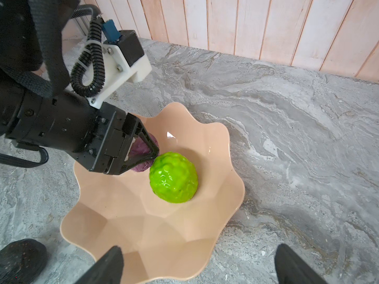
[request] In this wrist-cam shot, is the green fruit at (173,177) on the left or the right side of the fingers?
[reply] left
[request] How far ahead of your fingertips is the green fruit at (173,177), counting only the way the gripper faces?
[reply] about 0.137 metres
